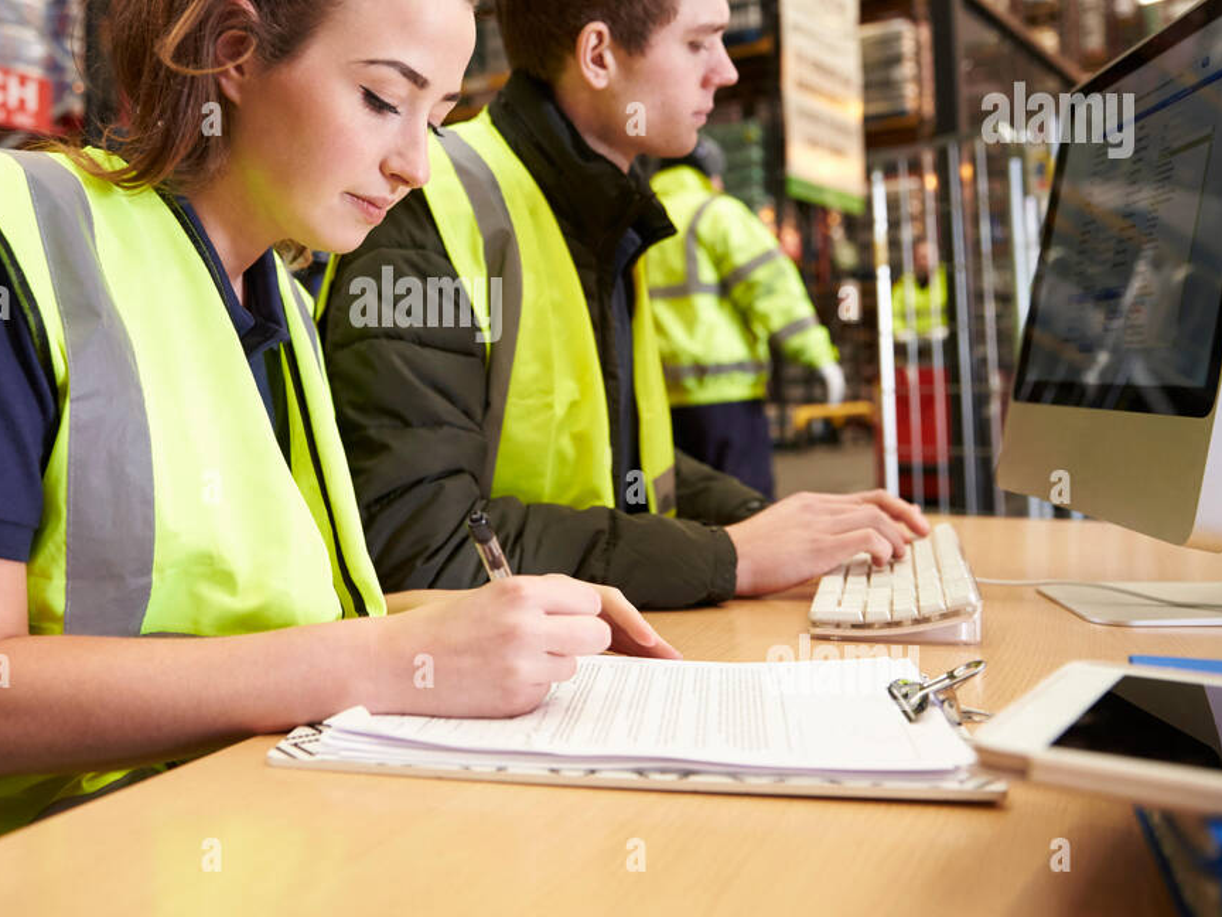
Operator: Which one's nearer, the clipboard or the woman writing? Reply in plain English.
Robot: Looks like the clipboard.
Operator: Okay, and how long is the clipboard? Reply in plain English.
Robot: That's around 31.6 cm.
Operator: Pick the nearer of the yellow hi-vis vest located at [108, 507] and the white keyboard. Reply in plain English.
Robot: The closer one is the yellow hi-vis vest.
